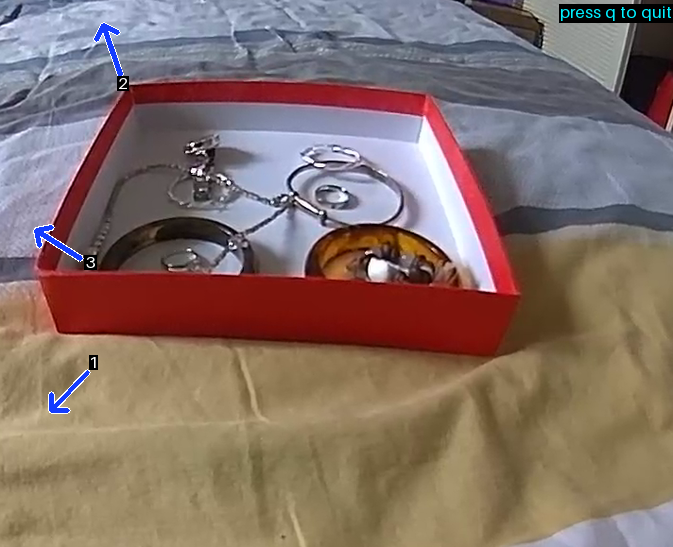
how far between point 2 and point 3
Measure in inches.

21.4

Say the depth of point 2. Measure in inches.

27.8

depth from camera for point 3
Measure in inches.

11.5

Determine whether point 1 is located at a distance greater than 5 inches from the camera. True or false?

True.

